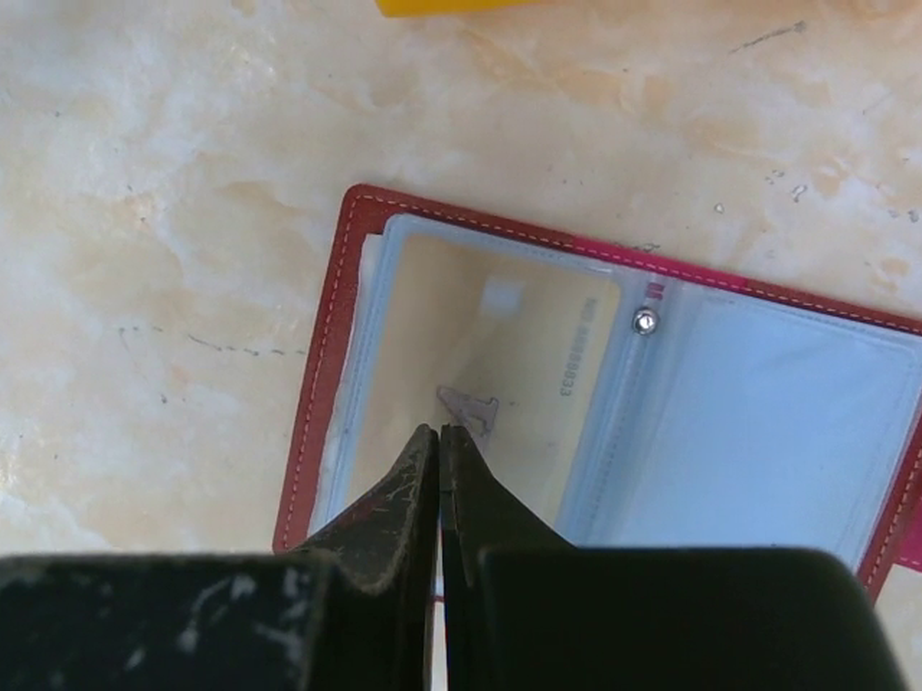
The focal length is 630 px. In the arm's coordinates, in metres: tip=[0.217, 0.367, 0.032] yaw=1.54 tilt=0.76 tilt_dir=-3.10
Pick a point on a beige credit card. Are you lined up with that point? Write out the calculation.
Beige credit card: at (499, 317)
Where the gripper would land if lowered straight down: (448, 419)
Error right in the image ≈ 0.013 m
Error up in the image ≈ 0.027 m
Image right, in the arm's axes = (cos(yaw), sin(yaw)) = (cos(1.54), sin(1.54)) = (0.031, 1.000)
Image up, in the arm's axes = (-sin(yaw), cos(yaw)) = (-1.000, 0.031)
Move = error right × image right + error up × image up = 0.013 × (0.031, 1.000) + 0.027 × (-1.000, 0.031) = (-0.027, 0.014) m
Target = tip + move = (0.217, 0.367) + (-0.027, 0.014) = (0.190, 0.381) m
Length of the move = √((-0.027)² + 0.014²) = 0.030 m
Lined up (within 0.02 m)? 0.030 ≥ 0.02, so no
